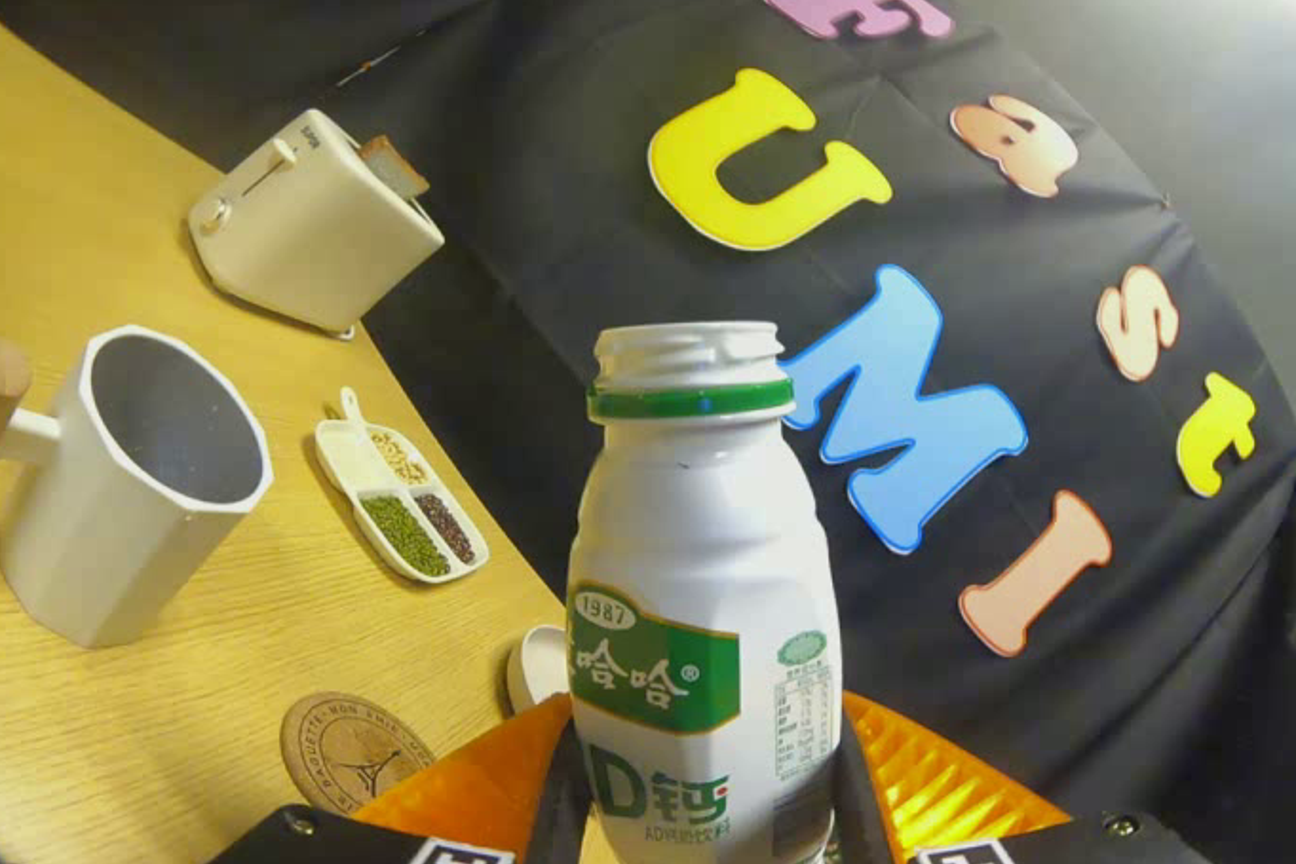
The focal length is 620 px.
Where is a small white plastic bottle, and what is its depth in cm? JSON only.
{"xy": [702, 623], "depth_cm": 9.3}
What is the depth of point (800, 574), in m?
0.101
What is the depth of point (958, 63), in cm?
91.2
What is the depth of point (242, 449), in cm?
18.1
